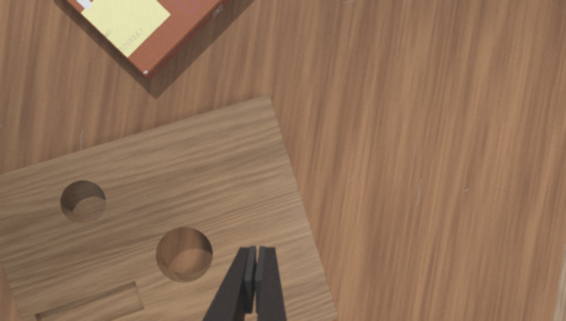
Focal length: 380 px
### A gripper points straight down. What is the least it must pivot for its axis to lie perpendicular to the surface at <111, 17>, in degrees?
0°

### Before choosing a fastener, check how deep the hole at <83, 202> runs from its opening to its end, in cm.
0.9cm

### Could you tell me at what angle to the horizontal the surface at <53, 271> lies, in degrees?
0°

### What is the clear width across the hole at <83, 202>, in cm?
2.3cm

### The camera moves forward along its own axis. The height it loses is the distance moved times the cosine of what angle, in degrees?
6°

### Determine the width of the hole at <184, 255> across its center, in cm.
3.1cm

